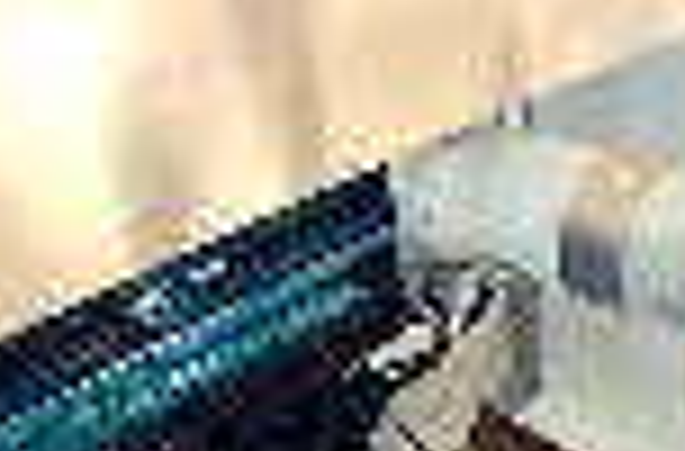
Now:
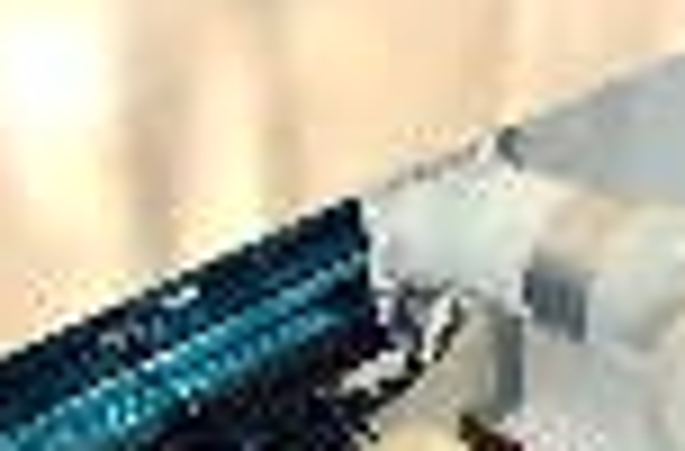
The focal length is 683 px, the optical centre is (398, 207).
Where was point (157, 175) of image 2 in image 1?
[183, 139]
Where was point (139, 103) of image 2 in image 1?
[164, 64]
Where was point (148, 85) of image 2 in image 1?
[173, 46]
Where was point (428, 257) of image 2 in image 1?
[456, 228]
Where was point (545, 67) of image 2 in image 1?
[558, 49]
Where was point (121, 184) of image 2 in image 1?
[146, 148]
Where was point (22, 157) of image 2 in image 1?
[45, 118]
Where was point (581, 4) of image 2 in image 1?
out of view
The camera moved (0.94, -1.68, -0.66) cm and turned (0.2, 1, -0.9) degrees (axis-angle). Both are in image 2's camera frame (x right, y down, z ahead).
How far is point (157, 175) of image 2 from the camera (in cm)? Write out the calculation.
Same point in image 1: (183, 139)
Lens distortion: too large to triangulate
Depth ≈ 31.0 cm
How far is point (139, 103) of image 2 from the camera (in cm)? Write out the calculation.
Same point in image 1: (164, 64)
Lens distortion: too large to triangulate
Depth ≈ 29.4 cm
